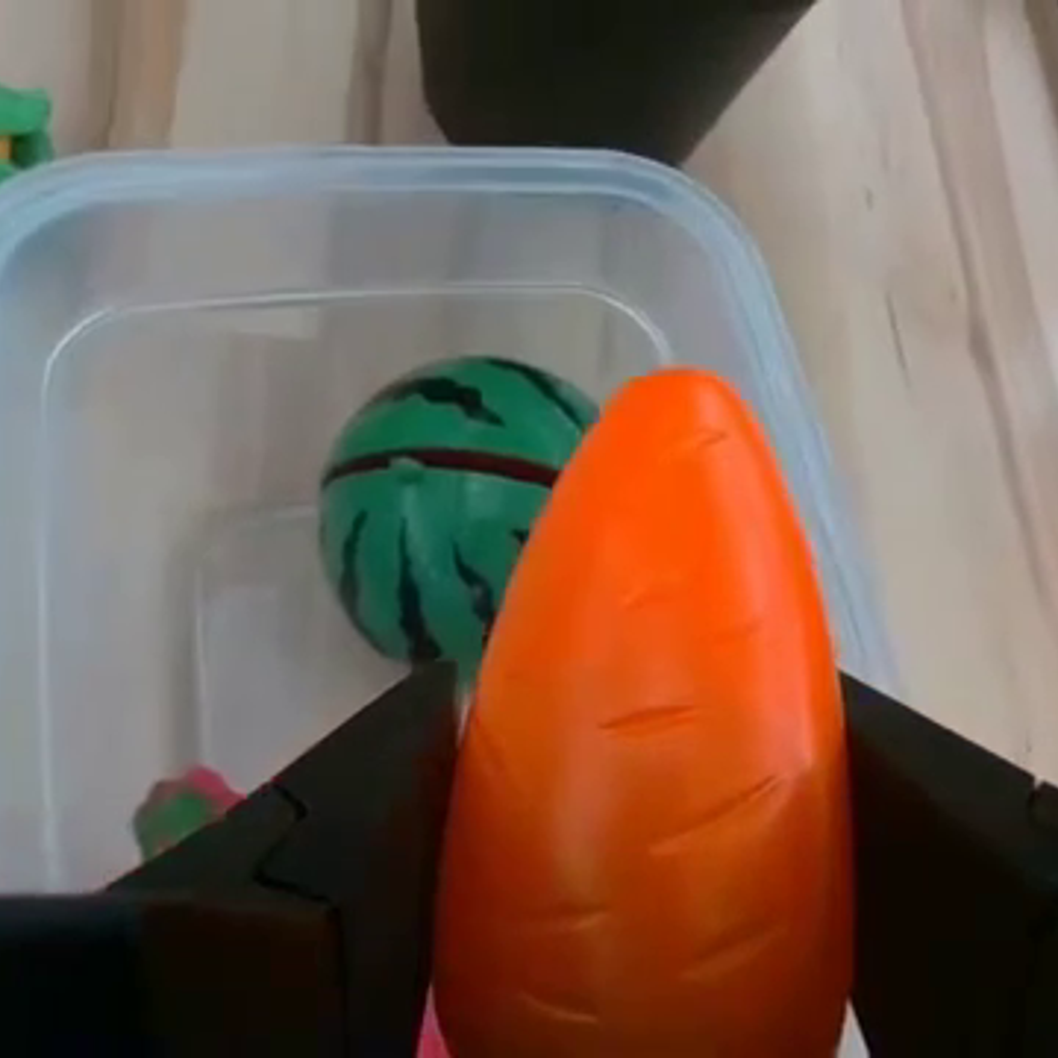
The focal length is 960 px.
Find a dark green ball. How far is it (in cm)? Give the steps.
Location: (451, 454)
Opposite edges: (366, 635), (500, 361)
Span in the image = sqrt((500 - 366)^2 + (635 - 361)^2) = 305 px
Physical span ≈ 5.4 cm
Distance from the camera = focal length * physical span / span in the image = 960 * 5.4 / 305 = 17.0 cm
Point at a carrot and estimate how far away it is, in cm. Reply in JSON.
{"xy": [648, 847], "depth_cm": 7.6}
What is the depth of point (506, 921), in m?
0.078
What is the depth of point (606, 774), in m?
0.078
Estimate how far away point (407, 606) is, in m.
0.159
